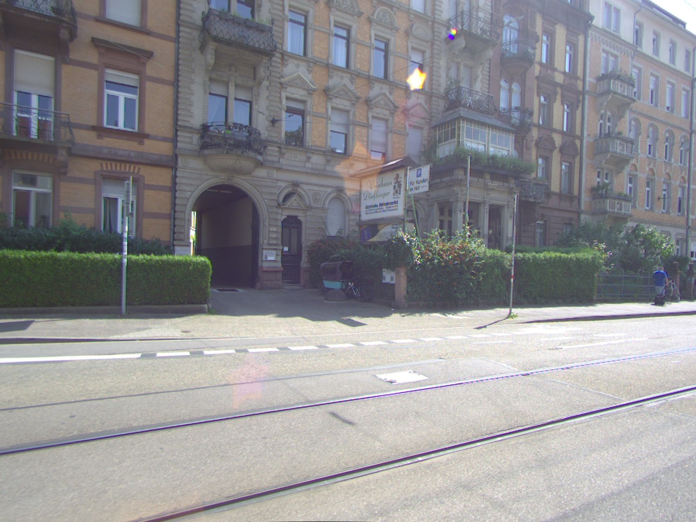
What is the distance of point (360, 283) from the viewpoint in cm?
1545

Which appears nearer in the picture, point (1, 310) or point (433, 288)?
point (1, 310)

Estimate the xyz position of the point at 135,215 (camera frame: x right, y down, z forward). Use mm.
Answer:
(-7554, -1566, 14826)

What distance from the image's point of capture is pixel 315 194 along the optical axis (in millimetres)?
18709

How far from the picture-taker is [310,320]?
1051 centimetres

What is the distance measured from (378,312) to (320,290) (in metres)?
4.33

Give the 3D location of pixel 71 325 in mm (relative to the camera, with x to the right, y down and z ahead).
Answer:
(-5557, 1238, 8278)

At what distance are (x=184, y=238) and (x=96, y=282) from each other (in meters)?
6.36

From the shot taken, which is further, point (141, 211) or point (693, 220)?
point (693, 220)

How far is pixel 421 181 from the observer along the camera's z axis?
13167 mm

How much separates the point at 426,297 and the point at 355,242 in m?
5.76

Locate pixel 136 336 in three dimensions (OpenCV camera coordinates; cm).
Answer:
(-390, 133, 766)

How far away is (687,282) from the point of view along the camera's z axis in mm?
23956

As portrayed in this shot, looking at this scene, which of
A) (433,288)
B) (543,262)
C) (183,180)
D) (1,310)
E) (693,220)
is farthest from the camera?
(693,220)

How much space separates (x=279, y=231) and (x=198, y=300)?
25.2ft

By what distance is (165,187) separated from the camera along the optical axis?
15371mm

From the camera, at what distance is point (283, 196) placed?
66.6ft

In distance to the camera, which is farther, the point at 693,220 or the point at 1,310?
the point at 693,220

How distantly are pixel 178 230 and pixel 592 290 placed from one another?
57.4ft

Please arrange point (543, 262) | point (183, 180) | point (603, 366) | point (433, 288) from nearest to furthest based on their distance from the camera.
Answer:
point (603, 366)
point (433, 288)
point (183, 180)
point (543, 262)

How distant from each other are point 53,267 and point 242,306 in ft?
16.1

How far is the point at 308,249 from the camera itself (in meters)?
18.3

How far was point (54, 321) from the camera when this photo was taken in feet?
27.7
